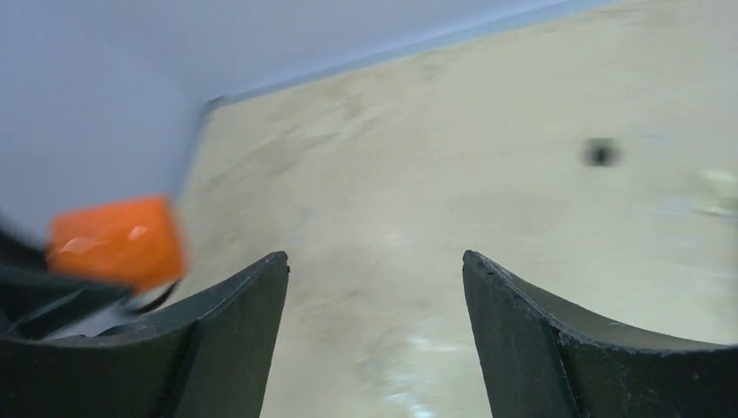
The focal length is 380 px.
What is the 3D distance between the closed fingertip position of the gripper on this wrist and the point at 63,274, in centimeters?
27.5

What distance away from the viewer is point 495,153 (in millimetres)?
425

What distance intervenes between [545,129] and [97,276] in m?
0.444

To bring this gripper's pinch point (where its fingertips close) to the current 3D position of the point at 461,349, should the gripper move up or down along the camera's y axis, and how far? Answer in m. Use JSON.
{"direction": "down", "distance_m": 0.106}

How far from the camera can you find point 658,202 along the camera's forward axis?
0.327 m

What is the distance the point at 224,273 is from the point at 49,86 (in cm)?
43.9

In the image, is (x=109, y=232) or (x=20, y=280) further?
(x=109, y=232)

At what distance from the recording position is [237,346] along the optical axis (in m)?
0.096

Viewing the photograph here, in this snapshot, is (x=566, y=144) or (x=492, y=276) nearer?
(x=492, y=276)

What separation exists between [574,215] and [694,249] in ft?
0.303

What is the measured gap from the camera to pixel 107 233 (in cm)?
31.2

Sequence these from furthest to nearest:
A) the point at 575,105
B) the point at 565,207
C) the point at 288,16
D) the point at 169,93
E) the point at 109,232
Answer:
the point at 169,93
the point at 288,16
the point at 575,105
the point at 565,207
the point at 109,232

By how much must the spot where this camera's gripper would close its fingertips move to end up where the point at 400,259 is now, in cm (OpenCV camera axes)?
(3.1, 2.6, 29.2)

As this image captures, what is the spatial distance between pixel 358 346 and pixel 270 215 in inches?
10.19

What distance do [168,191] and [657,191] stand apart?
0.833 metres

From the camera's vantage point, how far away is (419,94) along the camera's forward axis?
1.695ft

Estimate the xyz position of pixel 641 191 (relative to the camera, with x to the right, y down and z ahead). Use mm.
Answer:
(240, -21, 337)

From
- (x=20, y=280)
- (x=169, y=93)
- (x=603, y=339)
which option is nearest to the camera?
(x=603, y=339)

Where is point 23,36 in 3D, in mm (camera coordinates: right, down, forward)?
(-567, -287, 604)

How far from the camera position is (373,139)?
52.9 centimetres

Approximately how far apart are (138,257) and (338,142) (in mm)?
321

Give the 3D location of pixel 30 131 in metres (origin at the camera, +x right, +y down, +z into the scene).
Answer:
(-0.562, -0.134, 0.608)

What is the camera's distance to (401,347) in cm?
40.1

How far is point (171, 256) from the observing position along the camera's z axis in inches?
13.01

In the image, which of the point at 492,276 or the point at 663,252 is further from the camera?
the point at 663,252

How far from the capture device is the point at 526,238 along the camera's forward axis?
1.232 ft

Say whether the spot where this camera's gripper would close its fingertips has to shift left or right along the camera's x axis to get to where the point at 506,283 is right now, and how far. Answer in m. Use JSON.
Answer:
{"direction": "right", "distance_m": 0.039}
